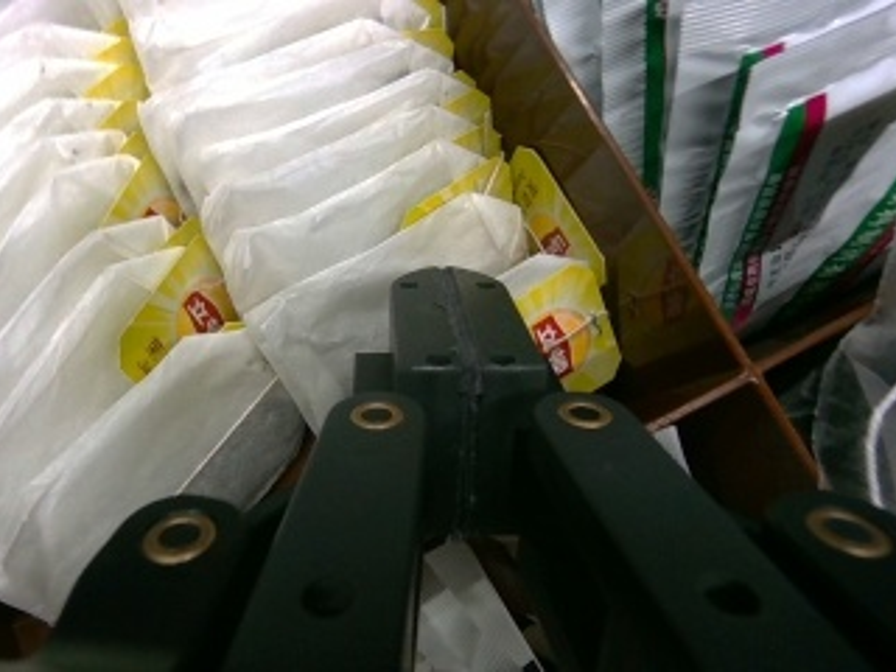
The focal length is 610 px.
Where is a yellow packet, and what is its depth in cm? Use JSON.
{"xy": [558, 231], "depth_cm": 11.6}
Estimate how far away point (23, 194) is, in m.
0.104
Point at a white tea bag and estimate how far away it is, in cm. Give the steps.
Location: (320, 323)
Endpoints: (280, 373), (488, 198)
Apparent span = √((488 − 280)² + (373 − 198)²) = 272 px
Actual span ≈ 5.1 cm
Distance from the camera = focal length × actual span / apparent span = 610 × 5.1 / 272 = 11.4 cm
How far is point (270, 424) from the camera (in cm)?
11.5
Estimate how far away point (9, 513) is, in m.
0.095
